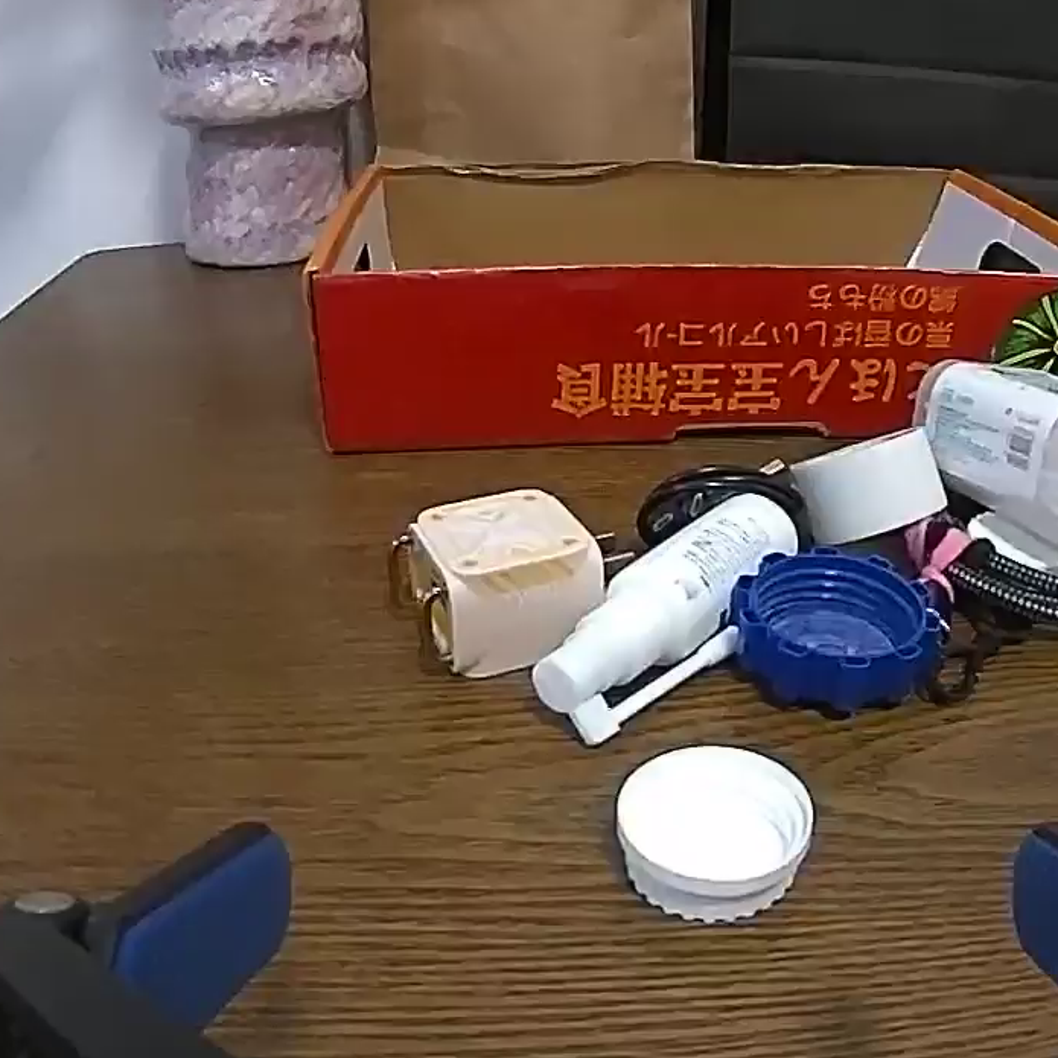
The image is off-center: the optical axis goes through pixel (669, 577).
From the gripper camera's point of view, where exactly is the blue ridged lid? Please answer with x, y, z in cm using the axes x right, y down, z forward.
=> (4.6, 2.0, 29.4)
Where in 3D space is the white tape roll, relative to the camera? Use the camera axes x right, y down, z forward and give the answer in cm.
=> (6.5, -2.0, 33.7)
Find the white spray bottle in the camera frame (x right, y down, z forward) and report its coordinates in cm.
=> (0.2, 1.3, 28.8)
